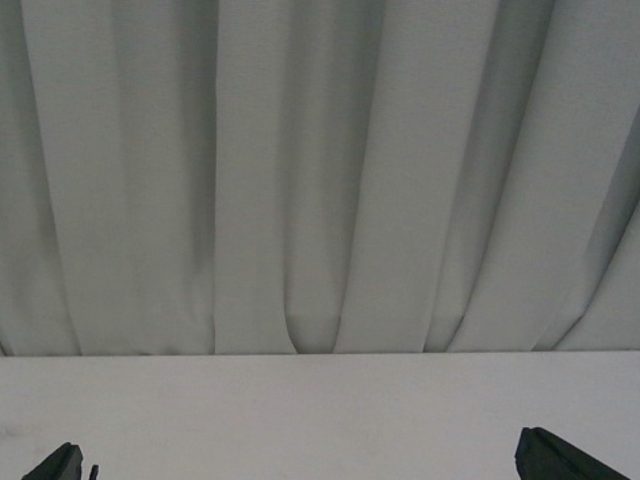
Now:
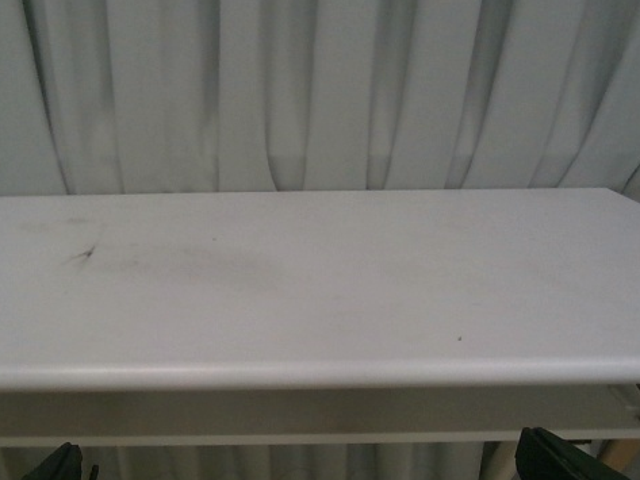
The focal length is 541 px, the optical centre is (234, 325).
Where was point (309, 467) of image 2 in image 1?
hidden
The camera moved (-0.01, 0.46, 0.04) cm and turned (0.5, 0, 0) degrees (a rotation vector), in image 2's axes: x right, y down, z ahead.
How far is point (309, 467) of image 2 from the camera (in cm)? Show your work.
Match in image 1: hidden, so can't triangulate
Depth by eye ≈ 94.1 cm
